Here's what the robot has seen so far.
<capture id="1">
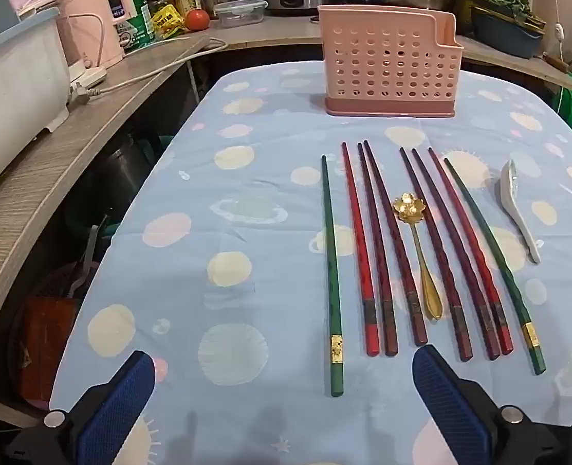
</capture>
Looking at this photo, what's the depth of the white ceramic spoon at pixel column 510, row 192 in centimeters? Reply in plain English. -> Estimated at 25.0 cm.
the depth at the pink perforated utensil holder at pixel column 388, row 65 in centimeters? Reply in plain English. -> Roughly 33.8 cm from the viewpoint.
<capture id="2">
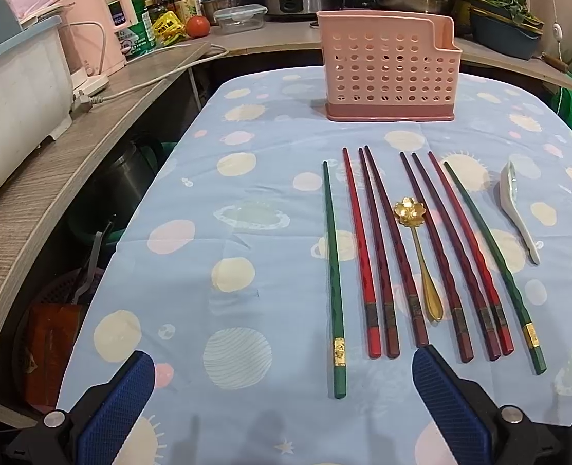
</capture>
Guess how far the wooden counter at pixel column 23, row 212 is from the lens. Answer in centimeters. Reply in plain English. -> The wooden counter at pixel column 23, row 212 sits about 24.5 cm away.
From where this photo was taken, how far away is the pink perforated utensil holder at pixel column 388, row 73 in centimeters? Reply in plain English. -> About 34.7 cm from the camera.
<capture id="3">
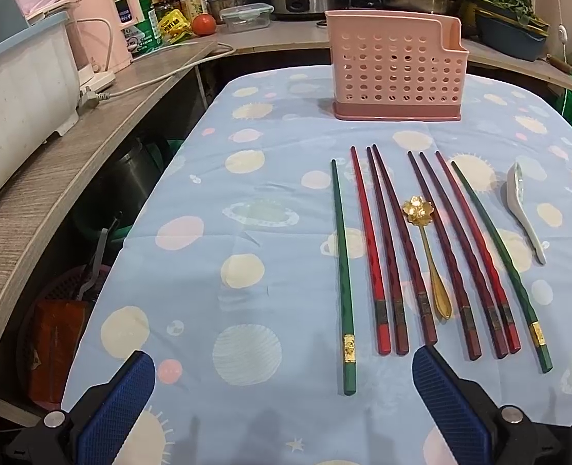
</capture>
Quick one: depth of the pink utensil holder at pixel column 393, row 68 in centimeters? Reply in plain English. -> Roughly 34.5 cm from the viewpoint.
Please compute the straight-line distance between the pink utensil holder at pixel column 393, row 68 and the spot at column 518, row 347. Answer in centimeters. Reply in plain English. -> That's roughly 33.8 cm.
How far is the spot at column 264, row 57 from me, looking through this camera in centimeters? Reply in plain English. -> The spot at column 264, row 57 sits about 65.9 cm away.
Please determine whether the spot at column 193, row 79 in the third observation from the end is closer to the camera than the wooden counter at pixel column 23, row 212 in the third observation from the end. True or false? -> False.
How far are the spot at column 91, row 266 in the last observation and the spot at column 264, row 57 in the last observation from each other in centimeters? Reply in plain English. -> Just about 58.2 cm.
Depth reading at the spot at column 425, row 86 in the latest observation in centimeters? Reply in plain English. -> It's 35.5 cm away.
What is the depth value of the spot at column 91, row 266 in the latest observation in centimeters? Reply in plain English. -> 50.5 cm from the camera.
